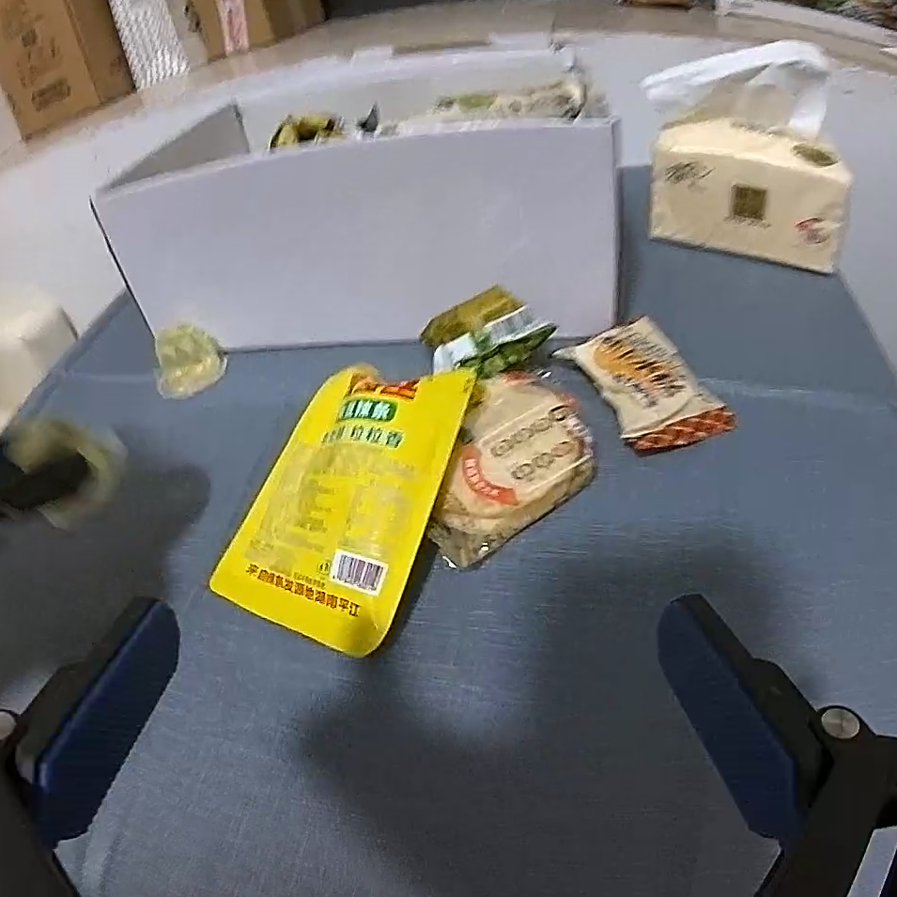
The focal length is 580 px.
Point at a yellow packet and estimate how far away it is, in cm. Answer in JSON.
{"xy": [320, 555], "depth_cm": 21.4}
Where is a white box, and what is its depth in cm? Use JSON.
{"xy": [336, 241], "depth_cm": 27.8}
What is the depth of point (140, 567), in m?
0.242
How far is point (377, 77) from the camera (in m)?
0.385
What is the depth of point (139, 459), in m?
0.295
